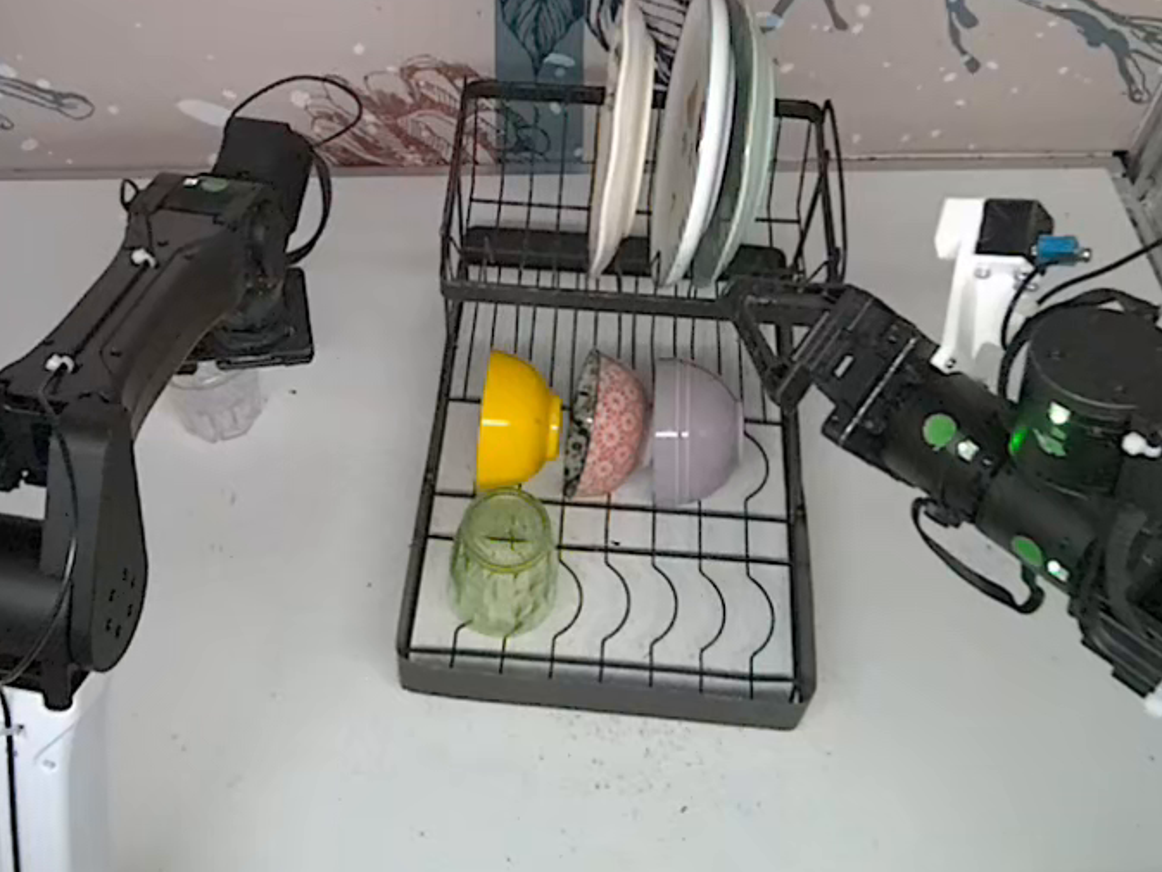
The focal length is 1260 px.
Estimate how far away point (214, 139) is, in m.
1.239
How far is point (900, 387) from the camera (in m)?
0.582
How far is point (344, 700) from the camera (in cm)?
91.0
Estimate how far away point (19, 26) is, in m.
1.137
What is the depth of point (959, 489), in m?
0.563
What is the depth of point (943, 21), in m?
1.163
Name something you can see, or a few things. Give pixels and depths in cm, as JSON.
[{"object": "cream white plate", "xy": [624, 135], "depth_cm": 75.8}, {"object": "white plate blue rim", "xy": [700, 147], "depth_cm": 74.6}, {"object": "pale green plate", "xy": [753, 80], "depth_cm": 75.4}]
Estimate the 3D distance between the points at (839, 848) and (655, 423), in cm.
30.7
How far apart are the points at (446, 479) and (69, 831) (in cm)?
44.2
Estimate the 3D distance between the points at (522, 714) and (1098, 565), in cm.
46.9
